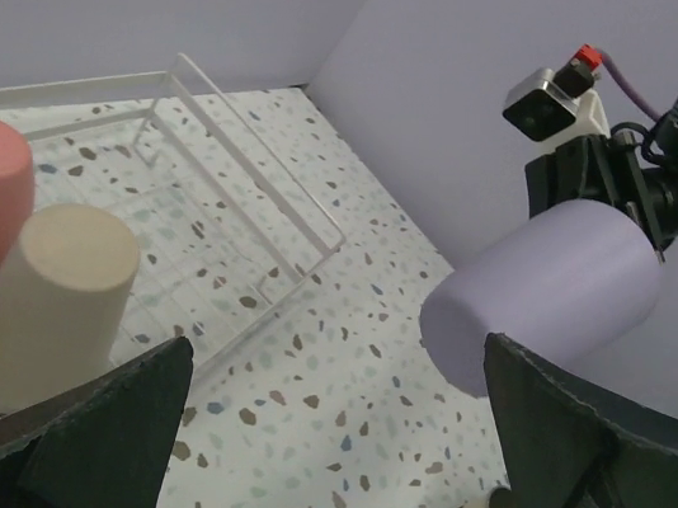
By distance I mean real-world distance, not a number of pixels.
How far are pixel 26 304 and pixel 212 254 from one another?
29.4 centimetres

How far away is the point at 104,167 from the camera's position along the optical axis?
54.6cm

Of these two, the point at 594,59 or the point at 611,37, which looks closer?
the point at 594,59

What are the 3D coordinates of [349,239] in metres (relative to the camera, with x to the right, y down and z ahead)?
(0.017, -0.021, 0.730)

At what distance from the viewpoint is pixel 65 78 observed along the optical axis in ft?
1.849

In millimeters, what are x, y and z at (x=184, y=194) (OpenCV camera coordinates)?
(-180, -69, 590)

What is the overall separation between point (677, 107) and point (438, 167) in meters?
0.552

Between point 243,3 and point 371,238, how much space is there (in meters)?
0.367

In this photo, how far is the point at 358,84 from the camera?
0.910 m

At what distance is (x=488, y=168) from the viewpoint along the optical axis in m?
0.819

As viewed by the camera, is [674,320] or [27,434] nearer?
[27,434]

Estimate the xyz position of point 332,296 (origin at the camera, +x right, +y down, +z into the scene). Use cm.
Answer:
(-0.8, 5.4, 63.5)

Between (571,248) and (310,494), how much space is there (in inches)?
13.87

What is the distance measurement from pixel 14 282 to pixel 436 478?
46.8 centimetres

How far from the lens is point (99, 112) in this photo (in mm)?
591

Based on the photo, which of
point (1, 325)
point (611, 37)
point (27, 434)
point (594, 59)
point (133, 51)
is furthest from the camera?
point (611, 37)

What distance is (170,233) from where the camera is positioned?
0.546 metres

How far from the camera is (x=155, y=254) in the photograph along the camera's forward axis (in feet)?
1.697

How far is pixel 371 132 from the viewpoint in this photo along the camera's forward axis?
92.2 cm

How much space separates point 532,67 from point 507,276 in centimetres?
64.0

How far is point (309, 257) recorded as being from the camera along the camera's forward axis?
654mm

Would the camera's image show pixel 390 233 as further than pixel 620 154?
Yes

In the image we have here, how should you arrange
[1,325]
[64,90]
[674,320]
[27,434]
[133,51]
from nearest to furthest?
[27,434] < [1,325] < [64,90] < [133,51] < [674,320]
